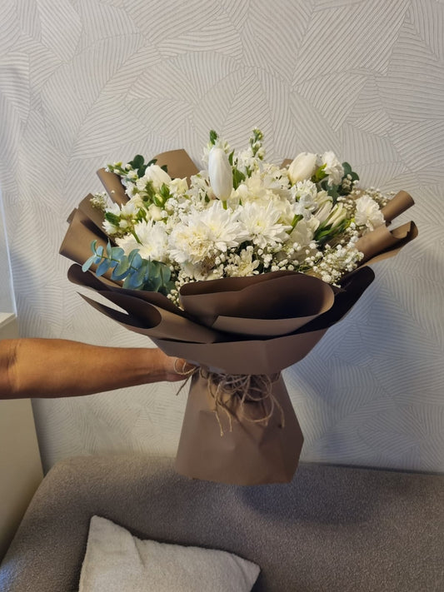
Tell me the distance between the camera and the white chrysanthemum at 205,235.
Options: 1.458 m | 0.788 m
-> 0.788 m
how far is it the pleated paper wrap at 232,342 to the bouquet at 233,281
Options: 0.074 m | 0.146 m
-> 0.074 m
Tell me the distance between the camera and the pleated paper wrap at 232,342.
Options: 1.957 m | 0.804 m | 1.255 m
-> 0.804 m
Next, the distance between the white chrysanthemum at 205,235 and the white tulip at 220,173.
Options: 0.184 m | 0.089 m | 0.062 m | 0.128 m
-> 0.089 m
